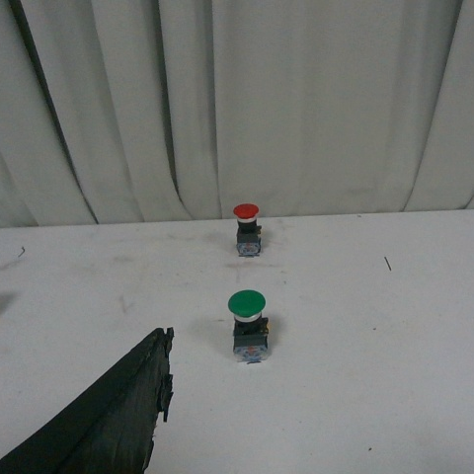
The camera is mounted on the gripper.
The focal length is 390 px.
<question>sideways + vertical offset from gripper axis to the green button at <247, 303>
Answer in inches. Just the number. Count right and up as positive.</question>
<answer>[-1.8, -7.3]</answer>
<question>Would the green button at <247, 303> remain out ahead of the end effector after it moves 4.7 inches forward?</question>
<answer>Yes.</answer>
